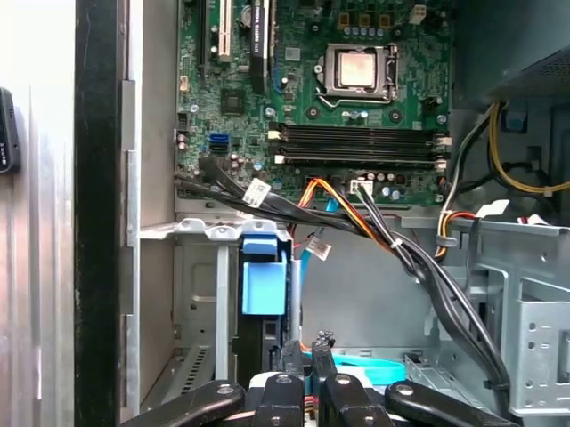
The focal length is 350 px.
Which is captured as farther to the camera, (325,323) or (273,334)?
(325,323)

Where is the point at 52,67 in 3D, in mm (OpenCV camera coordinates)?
(-210, -136, 315)

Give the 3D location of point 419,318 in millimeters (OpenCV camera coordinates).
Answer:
(132, 100, 346)

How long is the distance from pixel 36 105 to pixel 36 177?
65 millimetres

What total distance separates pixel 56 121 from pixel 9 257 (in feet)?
0.434

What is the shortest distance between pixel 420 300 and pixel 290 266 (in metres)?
0.212

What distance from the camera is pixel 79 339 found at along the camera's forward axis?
0.155 metres

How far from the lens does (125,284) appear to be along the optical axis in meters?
0.160

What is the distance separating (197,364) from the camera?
284 millimetres

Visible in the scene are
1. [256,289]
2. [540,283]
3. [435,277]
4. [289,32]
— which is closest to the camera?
[256,289]

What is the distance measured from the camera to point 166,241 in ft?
0.989

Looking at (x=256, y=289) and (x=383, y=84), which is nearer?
(x=256, y=289)

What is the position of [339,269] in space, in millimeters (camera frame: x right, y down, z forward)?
(53, 51, 340)

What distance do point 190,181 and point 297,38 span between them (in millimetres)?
160

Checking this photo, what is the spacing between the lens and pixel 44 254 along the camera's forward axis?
32.2 cm

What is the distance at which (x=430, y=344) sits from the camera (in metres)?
0.345

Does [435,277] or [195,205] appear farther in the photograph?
[195,205]

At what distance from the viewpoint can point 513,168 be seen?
33.4 centimetres

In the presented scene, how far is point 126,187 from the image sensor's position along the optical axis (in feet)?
0.525

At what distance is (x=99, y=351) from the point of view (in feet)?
0.511

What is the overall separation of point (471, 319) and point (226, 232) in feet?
0.571

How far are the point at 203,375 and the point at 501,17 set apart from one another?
1.149 ft

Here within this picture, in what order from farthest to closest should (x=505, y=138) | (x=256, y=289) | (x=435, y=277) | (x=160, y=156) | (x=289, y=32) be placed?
1. (x=505, y=138)
2. (x=289, y=32)
3. (x=160, y=156)
4. (x=435, y=277)
5. (x=256, y=289)
